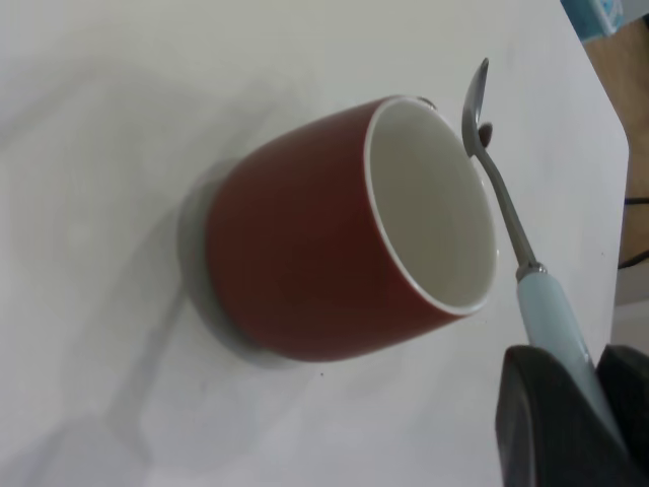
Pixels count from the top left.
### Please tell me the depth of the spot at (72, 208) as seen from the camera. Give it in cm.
21.4cm.

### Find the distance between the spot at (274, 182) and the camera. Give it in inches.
8.6in.

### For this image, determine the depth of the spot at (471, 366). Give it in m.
0.372m.

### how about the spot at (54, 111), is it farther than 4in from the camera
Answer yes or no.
Yes.

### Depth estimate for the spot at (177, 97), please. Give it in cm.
26.1cm.

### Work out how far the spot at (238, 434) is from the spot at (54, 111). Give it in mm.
136mm.

